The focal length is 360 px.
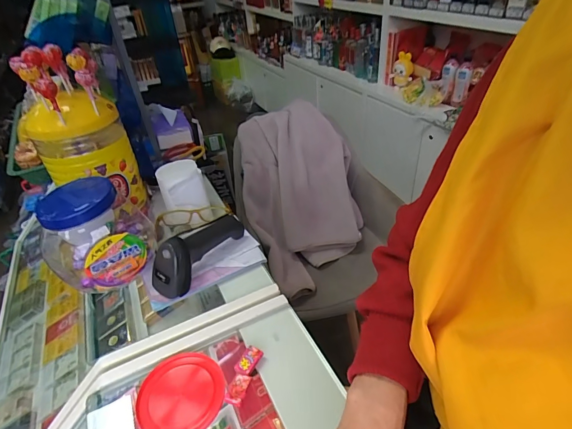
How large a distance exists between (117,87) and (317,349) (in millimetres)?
836

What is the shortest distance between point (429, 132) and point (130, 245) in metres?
1.30

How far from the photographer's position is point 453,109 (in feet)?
4.67

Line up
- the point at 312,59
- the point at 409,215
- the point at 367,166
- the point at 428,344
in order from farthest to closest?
the point at 312,59 > the point at 367,166 > the point at 409,215 > the point at 428,344

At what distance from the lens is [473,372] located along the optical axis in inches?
7.30

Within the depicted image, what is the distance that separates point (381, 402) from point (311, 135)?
1009mm

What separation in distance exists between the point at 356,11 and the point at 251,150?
106.6 centimetres

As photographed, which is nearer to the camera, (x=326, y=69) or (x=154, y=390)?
(x=154, y=390)

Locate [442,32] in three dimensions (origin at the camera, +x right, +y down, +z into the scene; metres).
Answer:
(0.687, -0.800, 1.565)

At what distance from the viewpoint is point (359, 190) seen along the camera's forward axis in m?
1.23

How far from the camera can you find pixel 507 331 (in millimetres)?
177

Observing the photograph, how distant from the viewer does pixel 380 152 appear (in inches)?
59.24

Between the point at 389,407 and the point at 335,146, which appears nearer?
the point at 389,407

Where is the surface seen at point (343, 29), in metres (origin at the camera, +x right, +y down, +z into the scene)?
(0.295, -0.944, 1.814)

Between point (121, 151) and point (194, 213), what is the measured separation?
167 millimetres

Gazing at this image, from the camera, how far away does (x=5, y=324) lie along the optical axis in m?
0.88

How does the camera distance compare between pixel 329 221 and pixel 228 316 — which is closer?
pixel 228 316

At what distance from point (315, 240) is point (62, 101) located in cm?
81.0

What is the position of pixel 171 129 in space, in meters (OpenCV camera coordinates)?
(-0.301, -0.224, 0.937)

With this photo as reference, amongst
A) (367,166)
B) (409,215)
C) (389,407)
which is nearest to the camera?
(389,407)

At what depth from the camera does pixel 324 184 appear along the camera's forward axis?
1204 mm

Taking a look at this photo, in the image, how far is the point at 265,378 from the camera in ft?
1.45

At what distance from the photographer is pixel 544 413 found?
6.19 inches
